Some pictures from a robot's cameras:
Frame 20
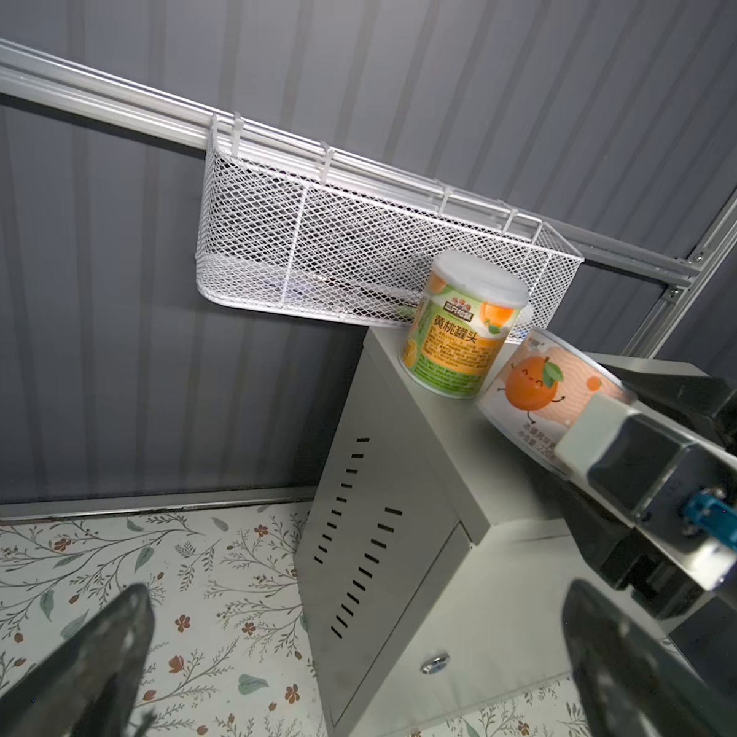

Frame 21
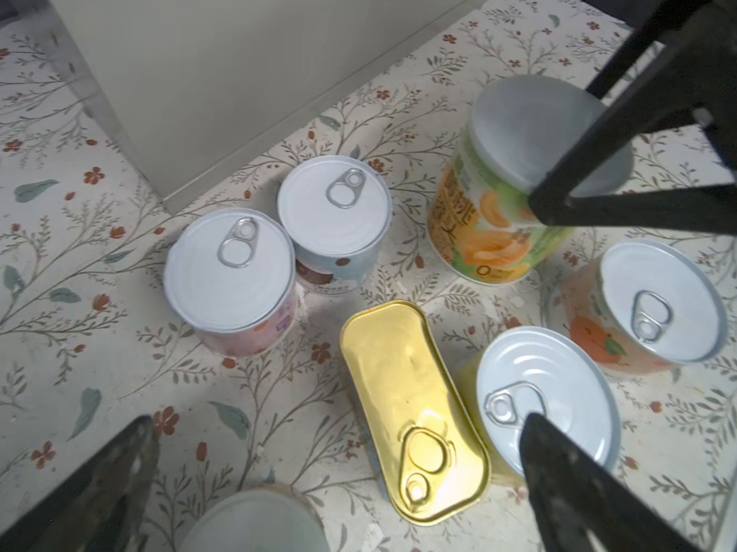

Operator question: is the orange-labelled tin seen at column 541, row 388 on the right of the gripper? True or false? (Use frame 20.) True.
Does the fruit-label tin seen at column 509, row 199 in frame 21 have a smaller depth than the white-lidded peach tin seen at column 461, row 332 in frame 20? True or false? True.
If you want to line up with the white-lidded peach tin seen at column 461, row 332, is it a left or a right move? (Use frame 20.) right
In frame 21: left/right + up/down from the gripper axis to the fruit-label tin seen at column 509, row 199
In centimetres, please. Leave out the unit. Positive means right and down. [8.1, -2.3]
